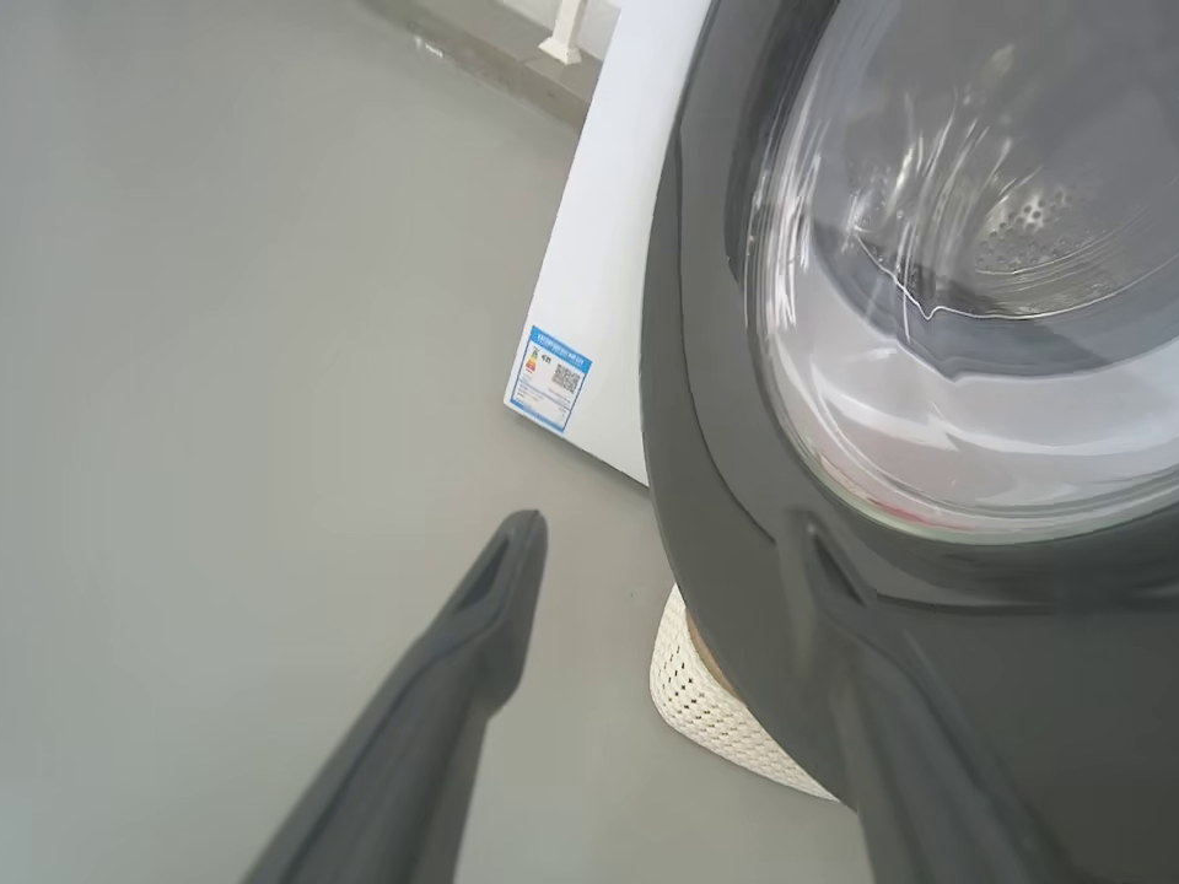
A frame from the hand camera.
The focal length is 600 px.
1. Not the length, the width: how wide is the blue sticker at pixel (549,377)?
7.2 centimeters.
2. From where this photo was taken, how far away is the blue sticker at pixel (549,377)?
64.4 centimeters.
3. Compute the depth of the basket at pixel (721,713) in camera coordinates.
45.7 centimeters.
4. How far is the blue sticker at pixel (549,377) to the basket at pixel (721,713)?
36.9 centimeters.
